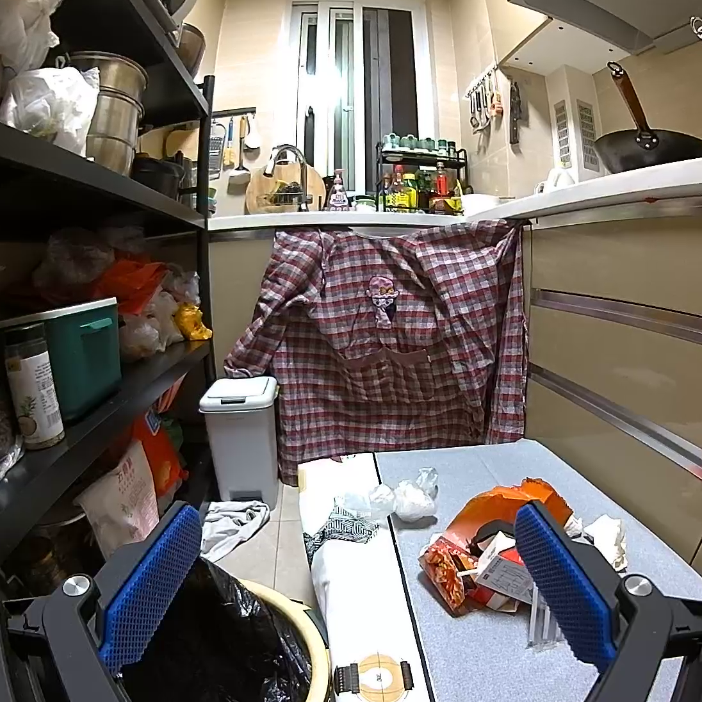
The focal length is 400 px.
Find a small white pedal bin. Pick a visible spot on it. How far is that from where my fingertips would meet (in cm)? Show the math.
Where the fingertips would meet: at (358, 494), depth ≈ 13.1 cm
Small white pedal bin: at (241, 436), depth ≈ 100.5 cm
Forward = object depth − fingertip depth = 100.5 − 13.1 = 87.4 cm
Right of the fingertips ≈ -31.1 cm
Down from the fingertips ≈ 8.4 cm
Straight-line distance = √(forward² + right² + down²) = √(87.4² + (-31.1)² + 8.4²) = 93.1 cm
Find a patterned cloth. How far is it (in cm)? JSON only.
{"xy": [366, 615], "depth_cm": 36.5}
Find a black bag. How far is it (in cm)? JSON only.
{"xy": [231, 673], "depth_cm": 36.6}
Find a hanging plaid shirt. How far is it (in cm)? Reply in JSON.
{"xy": [391, 340], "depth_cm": 114.6}
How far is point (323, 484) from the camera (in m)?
0.63
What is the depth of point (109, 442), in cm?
49.5
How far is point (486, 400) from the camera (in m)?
1.02
